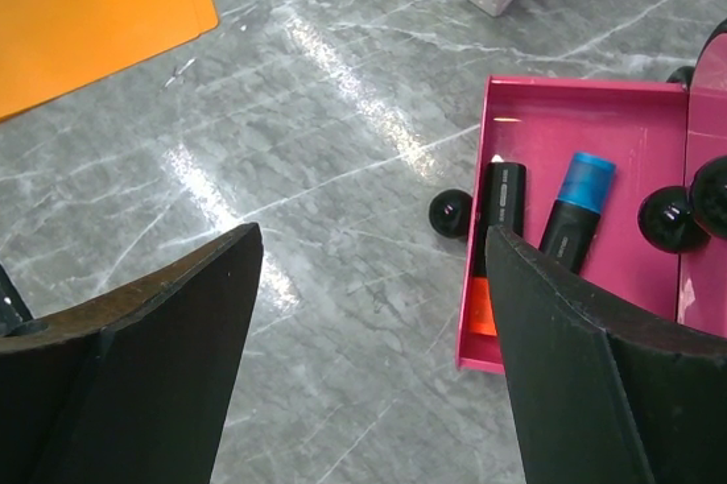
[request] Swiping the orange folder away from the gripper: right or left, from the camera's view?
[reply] left
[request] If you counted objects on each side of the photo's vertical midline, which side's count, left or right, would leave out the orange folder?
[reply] right
